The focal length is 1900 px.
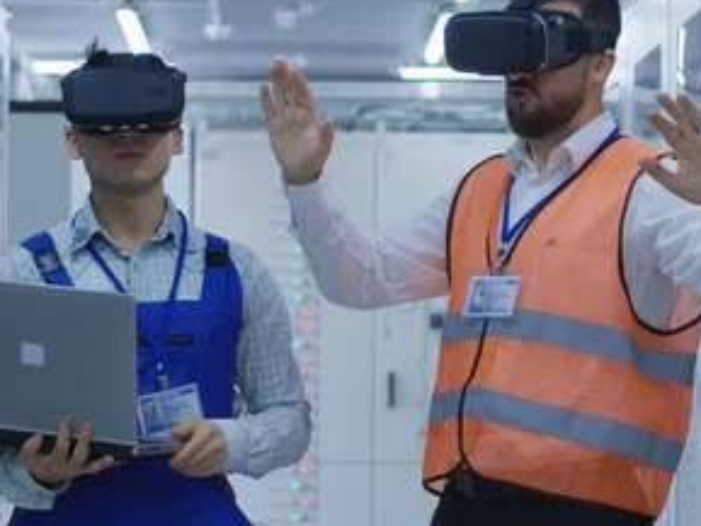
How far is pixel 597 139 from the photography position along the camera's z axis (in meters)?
3.09

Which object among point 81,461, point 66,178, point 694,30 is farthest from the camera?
point 66,178

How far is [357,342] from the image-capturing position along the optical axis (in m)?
9.58

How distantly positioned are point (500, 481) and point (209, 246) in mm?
588

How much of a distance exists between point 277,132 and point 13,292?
0.51 metres

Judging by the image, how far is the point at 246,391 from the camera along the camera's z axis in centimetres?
310

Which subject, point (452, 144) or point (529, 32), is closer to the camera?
point (529, 32)

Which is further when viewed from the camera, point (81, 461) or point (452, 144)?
point (452, 144)

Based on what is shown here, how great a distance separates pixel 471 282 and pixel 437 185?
21.6 ft

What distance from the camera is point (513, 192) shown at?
316 centimetres

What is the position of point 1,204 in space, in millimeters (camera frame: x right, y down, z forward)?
(-1204, -201, 6596)

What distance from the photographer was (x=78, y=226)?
118 inches

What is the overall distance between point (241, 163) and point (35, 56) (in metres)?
3.34

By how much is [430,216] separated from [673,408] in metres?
0.59

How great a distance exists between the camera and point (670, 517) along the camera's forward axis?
6.20 metres

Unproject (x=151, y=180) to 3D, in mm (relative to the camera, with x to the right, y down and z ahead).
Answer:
(-307, -128, 2951)

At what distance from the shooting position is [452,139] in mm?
9675

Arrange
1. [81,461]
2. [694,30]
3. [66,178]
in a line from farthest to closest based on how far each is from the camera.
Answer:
[66,178] → [694,30] → [81,461]

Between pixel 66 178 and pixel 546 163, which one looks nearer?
pixel 546 163

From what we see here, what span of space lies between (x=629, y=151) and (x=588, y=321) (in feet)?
1.02

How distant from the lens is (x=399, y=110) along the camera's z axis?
35.8 feet

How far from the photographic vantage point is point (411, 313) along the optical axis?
31.3 ft

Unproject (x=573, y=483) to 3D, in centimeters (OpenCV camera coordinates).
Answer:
(34, 34, 291)
